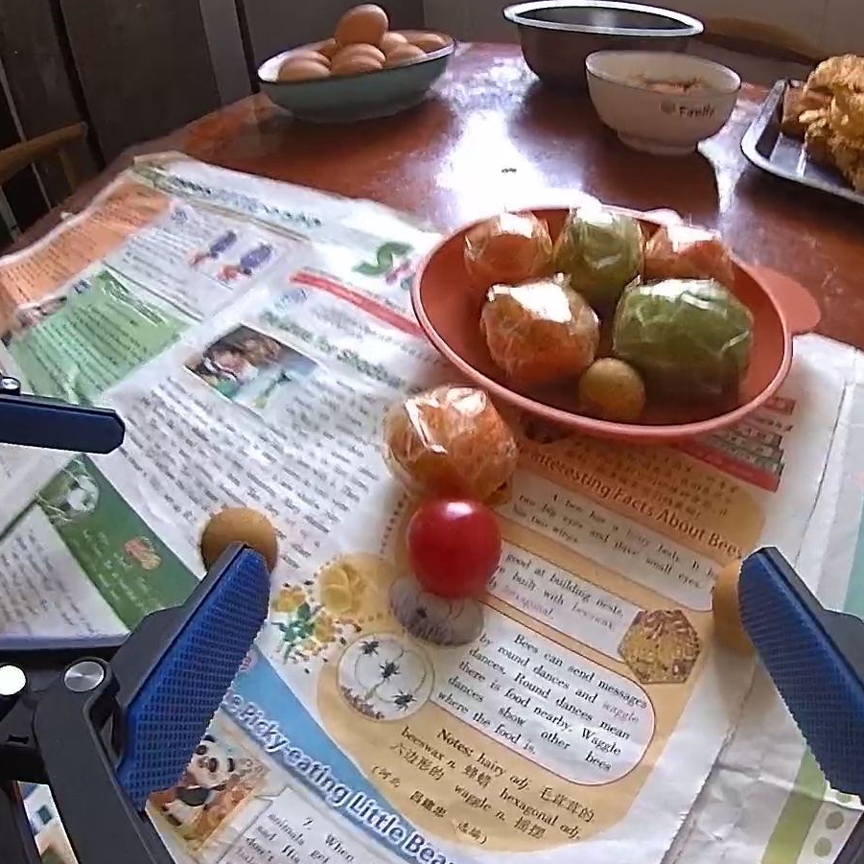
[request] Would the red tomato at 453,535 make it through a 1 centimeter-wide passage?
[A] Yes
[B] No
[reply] B
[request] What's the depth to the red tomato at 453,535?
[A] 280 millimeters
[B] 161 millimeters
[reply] B
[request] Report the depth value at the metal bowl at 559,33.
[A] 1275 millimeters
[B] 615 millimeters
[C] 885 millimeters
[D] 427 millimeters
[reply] D
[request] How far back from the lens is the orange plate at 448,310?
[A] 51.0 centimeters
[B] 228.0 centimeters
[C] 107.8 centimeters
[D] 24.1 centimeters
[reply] D
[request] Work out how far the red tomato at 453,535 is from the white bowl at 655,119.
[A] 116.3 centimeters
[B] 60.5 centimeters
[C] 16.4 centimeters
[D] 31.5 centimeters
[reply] D
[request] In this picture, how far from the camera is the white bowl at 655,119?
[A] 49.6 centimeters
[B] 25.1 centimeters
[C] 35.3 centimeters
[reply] C
